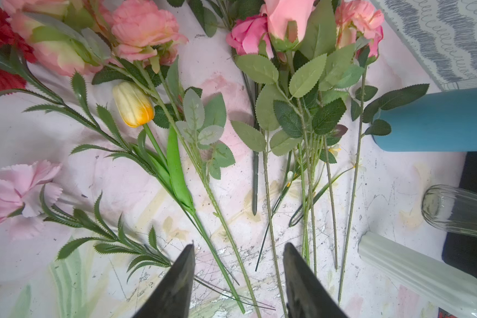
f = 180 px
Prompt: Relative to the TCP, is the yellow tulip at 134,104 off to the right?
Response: no

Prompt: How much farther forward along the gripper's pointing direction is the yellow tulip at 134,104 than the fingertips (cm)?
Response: The gripper's remaining advance to be level with the yellow tulip at 134,104 is 12.2 cm.

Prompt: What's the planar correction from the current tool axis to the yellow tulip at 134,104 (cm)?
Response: The sideways and vertical offset from the gripper's axis to the yellow tulip at 134,104 is 10.5 cm to the left and 4.3 cm up.

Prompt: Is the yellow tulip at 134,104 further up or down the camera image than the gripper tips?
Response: The yellow tulip at 134,104 is further up in the camera image.

